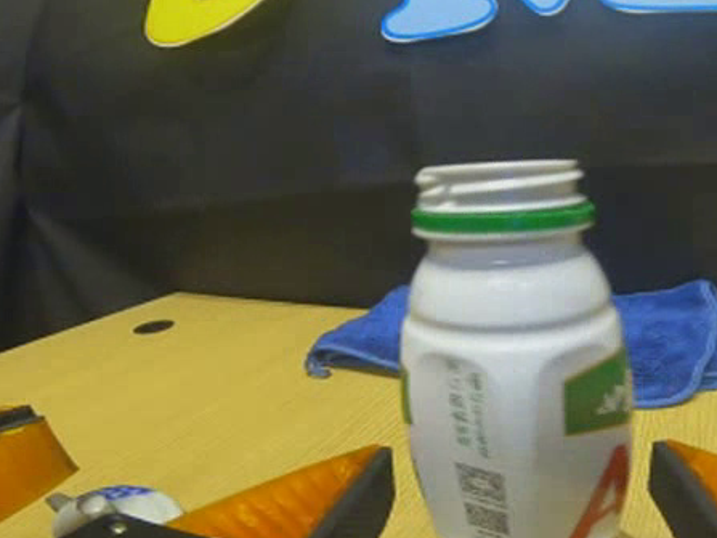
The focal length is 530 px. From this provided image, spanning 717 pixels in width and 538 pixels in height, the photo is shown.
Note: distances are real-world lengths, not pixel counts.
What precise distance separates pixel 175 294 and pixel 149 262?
0.068 m

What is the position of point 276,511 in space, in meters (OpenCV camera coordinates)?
(-0.022, 0.060, 0.106)

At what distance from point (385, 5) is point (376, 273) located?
1.033ft

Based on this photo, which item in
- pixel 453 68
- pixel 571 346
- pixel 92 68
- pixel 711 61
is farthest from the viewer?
pixel 92 68

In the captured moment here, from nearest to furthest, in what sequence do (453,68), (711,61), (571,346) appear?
(571,346) < (711,61) < (453,68)

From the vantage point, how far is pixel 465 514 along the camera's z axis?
123 millimetres

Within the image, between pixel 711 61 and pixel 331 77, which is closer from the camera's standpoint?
pixel 711 61

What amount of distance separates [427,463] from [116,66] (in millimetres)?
812

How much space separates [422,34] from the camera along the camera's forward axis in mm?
453

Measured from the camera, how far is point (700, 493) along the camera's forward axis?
0.089 metres

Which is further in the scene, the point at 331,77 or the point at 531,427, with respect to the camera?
the point at 331,77

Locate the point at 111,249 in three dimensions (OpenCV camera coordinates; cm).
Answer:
(-39.5, -4.1, 76.8)

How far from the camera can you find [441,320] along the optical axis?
112mm

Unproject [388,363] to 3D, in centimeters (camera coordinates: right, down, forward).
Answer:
(2.2, 8.0, 39.2)

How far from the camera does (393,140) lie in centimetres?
50.2

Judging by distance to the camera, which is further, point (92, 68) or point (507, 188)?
point (92, 68)

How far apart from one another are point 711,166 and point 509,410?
0.376 m

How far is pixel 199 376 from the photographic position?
442 millimetres

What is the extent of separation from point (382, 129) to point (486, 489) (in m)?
0.446

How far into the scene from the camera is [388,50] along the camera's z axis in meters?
0.478

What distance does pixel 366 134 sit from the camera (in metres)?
0.516

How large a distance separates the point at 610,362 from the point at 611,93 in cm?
36.6

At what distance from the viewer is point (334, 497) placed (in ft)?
0.373
